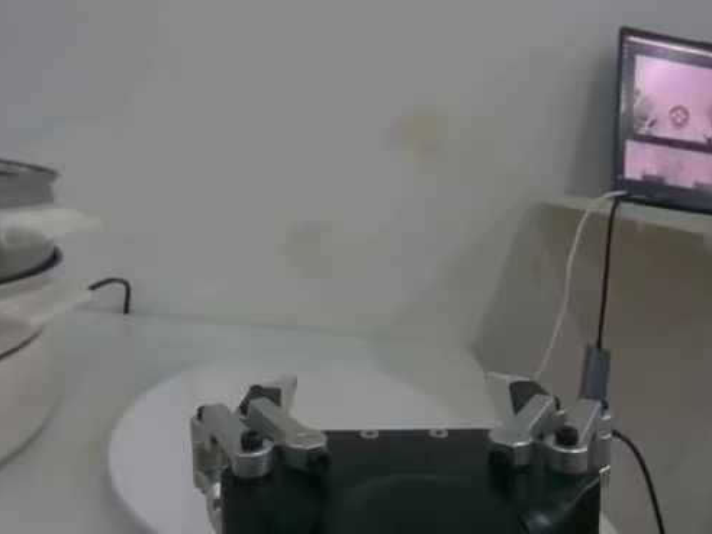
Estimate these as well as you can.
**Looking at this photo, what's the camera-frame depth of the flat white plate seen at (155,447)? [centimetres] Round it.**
39cm

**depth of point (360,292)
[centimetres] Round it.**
77cm

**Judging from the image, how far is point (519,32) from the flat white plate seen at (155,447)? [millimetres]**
730mm

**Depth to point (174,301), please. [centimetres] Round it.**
74cm

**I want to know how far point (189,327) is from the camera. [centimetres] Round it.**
70cm

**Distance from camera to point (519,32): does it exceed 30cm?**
Yes

